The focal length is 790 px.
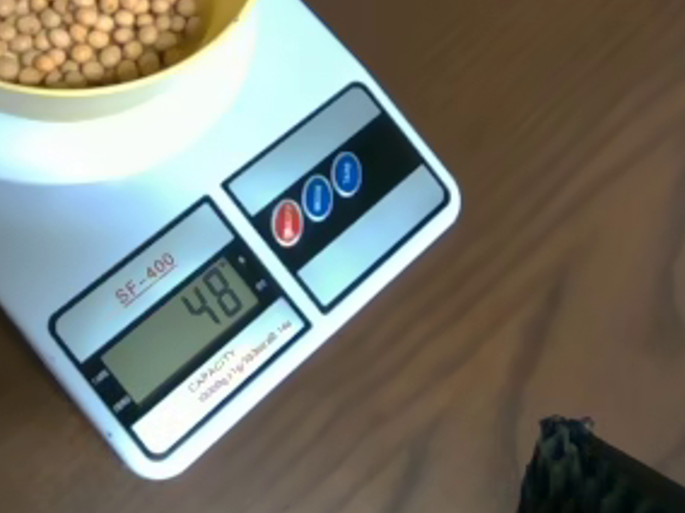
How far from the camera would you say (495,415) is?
0.966 ft

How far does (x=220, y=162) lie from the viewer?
26.3cm

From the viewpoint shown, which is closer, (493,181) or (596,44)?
(493,181)

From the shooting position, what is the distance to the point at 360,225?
11.03 inches

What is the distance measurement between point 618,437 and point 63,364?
199 millimetres

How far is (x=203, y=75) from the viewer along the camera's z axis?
0.252 metres

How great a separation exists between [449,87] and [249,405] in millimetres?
157

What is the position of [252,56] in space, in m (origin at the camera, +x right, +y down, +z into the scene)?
(-0.032, -0.072, 0.276)

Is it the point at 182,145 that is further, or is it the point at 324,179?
the point at 324,179

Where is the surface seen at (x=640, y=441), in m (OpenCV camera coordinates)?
(0.104, 0.066, 0.311)

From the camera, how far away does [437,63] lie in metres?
0.330

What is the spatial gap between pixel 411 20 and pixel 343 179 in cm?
9.2

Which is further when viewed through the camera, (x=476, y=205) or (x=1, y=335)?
(x=476, y=205)

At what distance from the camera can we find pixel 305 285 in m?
0.267

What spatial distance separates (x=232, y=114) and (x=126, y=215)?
5.3cm

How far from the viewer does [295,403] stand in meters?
0.271

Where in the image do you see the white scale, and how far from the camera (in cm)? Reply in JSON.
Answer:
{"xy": [133, 237], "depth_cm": 24.5}

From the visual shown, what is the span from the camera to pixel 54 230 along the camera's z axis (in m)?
0.237
